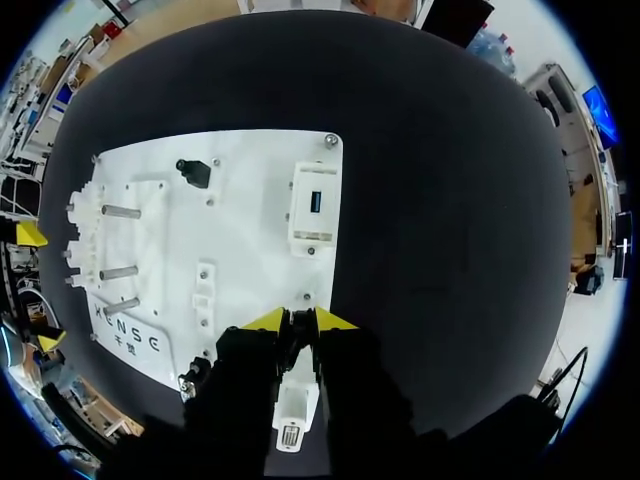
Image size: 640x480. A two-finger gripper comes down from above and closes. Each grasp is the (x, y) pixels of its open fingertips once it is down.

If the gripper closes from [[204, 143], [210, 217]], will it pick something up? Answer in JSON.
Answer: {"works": true}

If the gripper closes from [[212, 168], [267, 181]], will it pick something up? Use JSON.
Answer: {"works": false, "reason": "finger_hits_object"}

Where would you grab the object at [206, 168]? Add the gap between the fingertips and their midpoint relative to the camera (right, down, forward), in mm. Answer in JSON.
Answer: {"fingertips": [[193, 223], [220, 137]], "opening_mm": 64, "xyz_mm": [-70, -38, 129]}

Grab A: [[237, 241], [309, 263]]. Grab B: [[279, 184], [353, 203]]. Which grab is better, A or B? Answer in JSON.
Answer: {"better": "B", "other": "slips"}

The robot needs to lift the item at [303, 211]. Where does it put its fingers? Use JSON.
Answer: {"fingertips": [[277, 204], [354, 207]]}

